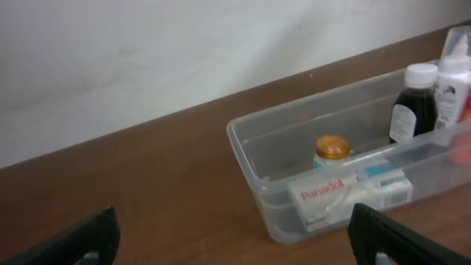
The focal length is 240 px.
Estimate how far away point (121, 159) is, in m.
0.472
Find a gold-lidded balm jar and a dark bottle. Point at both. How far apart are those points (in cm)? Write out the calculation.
Gold-lidded balm jar: at (333, 144), depth ≈ 29.1 cm
Dark bottle: at (414, 115), depth ≈ 29.0 cm
Gap in the image plane ≈ 10.7 cm
Depth gap = 29.1 - 29.0 = 0.1 cm
Total distance = √(gap in the image plane² + depth gap²) = √(10.7² + 0.1²) = 10.7 cm
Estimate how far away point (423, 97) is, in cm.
28.0
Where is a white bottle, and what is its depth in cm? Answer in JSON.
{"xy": [453, 80], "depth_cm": 27.2}
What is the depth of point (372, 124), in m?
0.339
